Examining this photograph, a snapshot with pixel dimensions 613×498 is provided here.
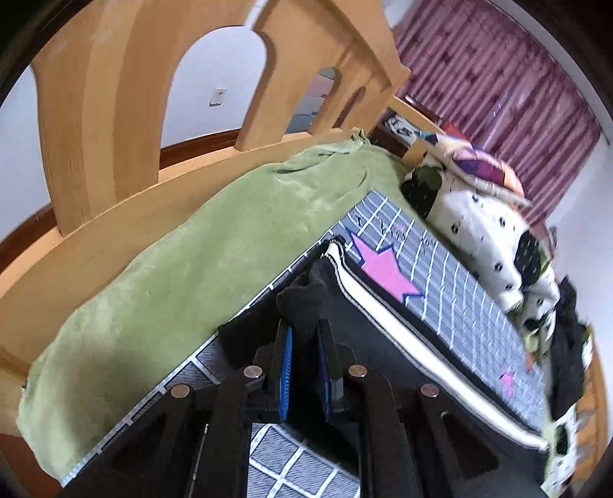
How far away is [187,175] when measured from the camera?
0.227 m

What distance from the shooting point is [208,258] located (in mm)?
230

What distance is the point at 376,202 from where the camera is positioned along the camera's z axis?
50.0 cm

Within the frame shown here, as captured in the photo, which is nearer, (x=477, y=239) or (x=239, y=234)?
(x=239, y=234)

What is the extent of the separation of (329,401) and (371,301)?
23.9 centimetres

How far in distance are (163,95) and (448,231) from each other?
2.199 feet

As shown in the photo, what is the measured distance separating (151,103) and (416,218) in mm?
650

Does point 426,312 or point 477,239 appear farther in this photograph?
point 477,239

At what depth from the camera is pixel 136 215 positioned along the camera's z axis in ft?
0.608

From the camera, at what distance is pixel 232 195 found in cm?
29.3

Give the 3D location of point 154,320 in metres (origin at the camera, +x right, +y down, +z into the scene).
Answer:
(-0.124, 0.045, 0.165)

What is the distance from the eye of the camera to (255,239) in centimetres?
28.0

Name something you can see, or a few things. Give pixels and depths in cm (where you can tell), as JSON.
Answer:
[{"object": "pants", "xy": [302, 291]}, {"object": "green blanket", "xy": [153, 268], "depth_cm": 18.7}]

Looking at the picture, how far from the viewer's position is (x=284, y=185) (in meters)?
0.376

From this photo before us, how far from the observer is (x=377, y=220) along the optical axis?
0.460m

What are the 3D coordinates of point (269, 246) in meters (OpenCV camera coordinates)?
(-0.041, -0.023, 0.285)

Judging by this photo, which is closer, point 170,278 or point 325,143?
point 170,278
